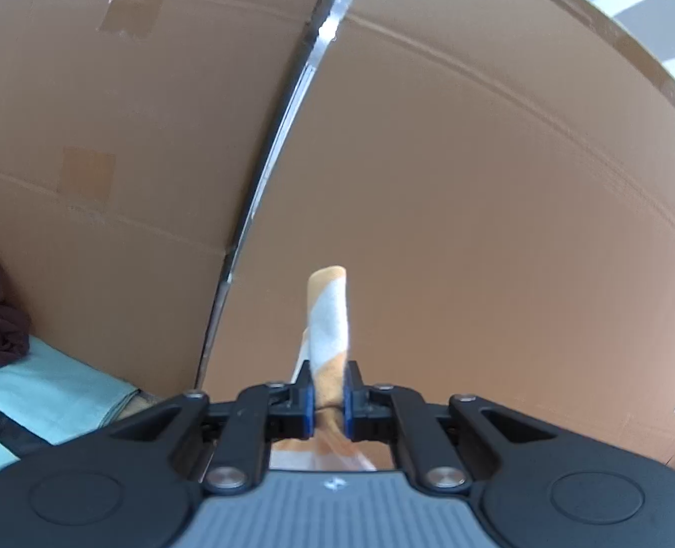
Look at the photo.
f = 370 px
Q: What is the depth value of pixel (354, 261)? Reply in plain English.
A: Estimated at 270 millimeters.
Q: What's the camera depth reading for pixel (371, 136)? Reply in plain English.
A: About 249 millimeters.
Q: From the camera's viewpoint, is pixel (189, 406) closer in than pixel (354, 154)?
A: Yes.
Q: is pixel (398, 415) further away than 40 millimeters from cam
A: Yes.
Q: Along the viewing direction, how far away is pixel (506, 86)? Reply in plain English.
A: The depth is 240 millimeters.
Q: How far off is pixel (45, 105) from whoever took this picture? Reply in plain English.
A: Its depth is about 258 millimeters.
